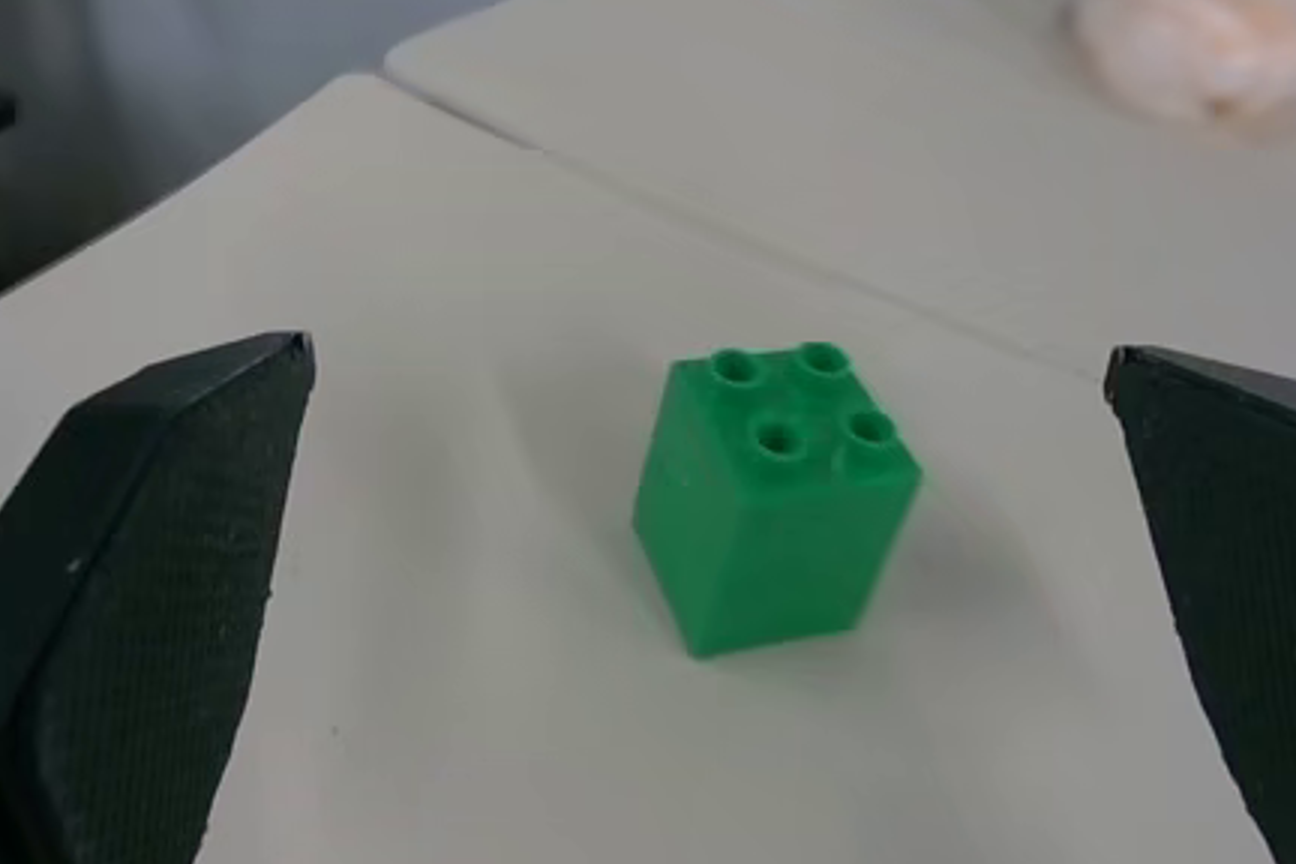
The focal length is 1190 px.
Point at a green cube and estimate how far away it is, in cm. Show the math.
Position in the image: (778, 490)
Edge pixels: (751, 353), (803, 636)
Size in pixels = sqrt((803 - 751)^2 + (636 - 353)^2) = 288 px
Real size: about 4.6 cm
Distance from the camera = focal length * real size / size in pixels = 1190 * 4.6 / 288 = 19.0 cm
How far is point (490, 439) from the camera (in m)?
0.22
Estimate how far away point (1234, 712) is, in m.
0.08
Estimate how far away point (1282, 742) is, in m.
0.08
